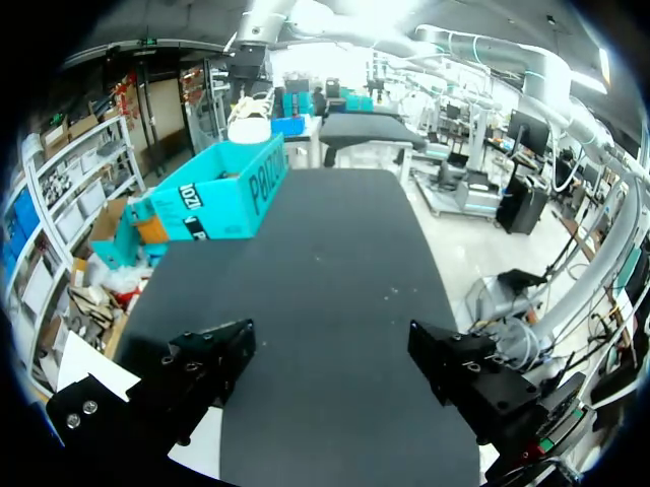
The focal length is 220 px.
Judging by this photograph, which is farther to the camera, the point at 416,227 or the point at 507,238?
the point at 507,238

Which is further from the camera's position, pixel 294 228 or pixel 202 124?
pixel 202 124

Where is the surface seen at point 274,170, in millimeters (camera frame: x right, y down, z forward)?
(-175, -245, 623)

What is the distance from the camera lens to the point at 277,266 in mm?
423

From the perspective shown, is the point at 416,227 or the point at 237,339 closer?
the point at 237,339

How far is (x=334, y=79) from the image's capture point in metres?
3.279

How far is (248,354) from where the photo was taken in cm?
9.2

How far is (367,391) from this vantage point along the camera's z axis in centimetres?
24.7

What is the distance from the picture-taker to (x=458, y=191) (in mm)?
1785

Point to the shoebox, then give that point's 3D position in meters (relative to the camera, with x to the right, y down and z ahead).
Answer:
(218, 194), at (-0.236, -0.116, 0.399)

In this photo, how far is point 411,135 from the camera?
1323mm

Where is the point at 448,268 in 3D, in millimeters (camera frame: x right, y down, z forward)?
(817, 132, 1335)

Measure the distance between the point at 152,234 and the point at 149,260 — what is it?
0.202m

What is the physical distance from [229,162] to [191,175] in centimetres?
20.4

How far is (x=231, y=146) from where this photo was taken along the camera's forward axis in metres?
0.688

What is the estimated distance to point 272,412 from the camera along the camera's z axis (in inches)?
8.79

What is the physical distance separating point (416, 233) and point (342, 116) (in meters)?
1.964

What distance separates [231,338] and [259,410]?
24.0 centimetres
